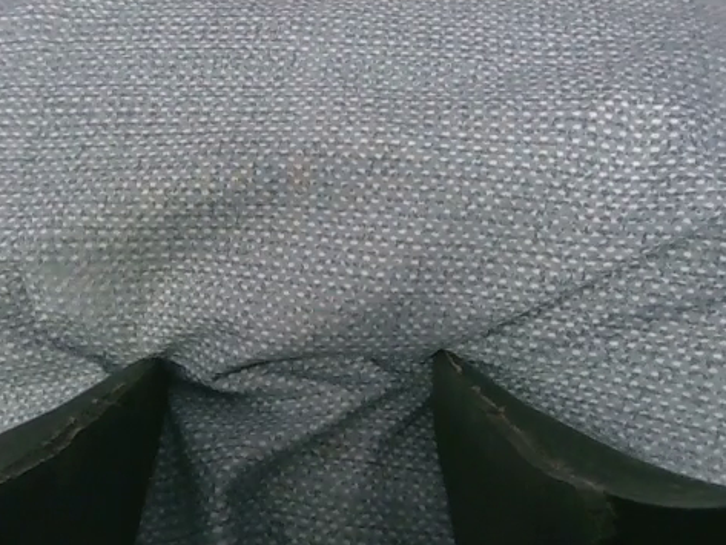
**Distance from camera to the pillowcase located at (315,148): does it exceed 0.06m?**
yes

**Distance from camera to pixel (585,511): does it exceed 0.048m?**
yes

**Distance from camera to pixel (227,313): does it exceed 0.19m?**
no

